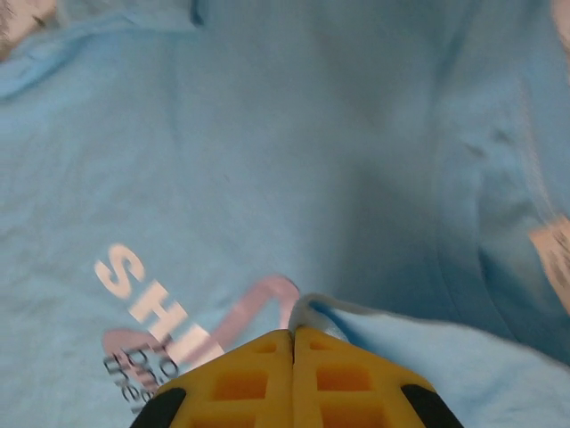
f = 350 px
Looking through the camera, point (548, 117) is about 5.4 in away.
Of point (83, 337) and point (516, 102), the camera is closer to point (516, 102).
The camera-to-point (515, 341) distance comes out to 6.1 in.
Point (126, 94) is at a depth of 7.1 in.
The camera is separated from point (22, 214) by 8.6 in.
